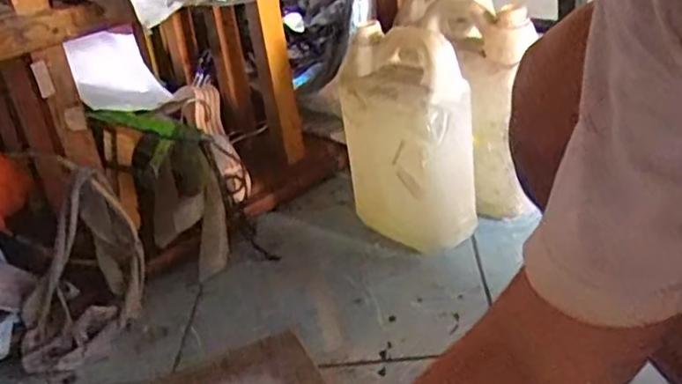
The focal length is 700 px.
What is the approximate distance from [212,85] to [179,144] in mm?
199

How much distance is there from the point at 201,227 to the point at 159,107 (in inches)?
11.14

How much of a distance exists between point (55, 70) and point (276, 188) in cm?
42.0

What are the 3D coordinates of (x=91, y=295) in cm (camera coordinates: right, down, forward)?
(-33.3, 13.8, 93.3)

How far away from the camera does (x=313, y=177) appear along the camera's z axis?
1243 millimetres

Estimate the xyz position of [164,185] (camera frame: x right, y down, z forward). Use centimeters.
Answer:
(-27.2, -1.0, 107.7)

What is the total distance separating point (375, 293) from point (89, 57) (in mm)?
617

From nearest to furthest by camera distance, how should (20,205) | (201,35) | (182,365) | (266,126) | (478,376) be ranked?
(478,376) < (182,365) < (20,205) < (266,126) < (201,35)

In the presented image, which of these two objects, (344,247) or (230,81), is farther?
(230,81)

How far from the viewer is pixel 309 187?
1235 millimetres

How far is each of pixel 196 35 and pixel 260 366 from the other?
2.462 ft

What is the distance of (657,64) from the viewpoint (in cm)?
27.7

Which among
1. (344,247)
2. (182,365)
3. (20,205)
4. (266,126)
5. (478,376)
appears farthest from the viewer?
(266,126)

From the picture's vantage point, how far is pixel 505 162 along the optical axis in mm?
1026

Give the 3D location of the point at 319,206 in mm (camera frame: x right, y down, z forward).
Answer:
(-37, 25, 1200)

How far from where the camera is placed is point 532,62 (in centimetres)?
42.5

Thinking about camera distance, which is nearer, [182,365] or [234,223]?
[182,365]

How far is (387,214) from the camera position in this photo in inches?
38.02

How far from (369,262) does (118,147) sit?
453mm

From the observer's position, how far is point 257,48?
48.60 inches

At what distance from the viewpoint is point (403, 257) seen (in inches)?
40.53

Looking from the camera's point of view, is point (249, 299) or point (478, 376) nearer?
point (478, 376)

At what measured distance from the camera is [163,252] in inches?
41.17
